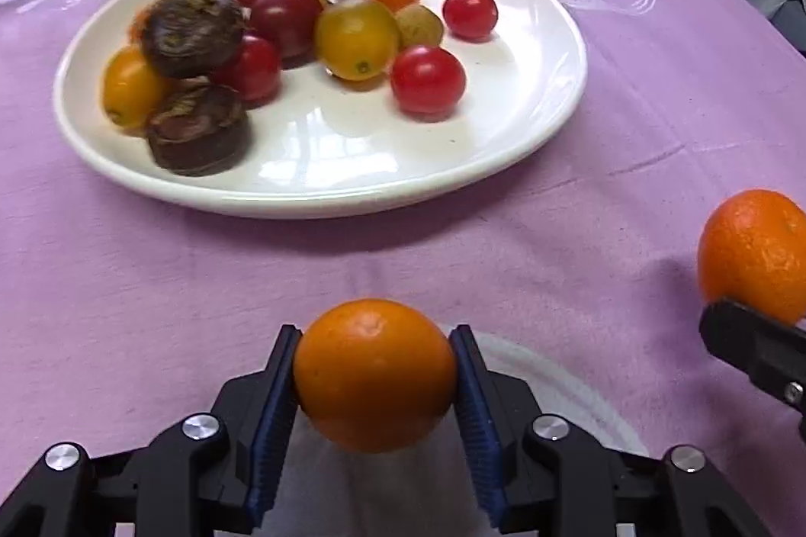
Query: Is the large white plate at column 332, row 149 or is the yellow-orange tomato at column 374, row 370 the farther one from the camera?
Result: the large white plate
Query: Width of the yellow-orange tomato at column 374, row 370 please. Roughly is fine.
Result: 4 centimeters
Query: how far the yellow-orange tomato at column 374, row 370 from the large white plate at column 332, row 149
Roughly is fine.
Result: 11 centimeters
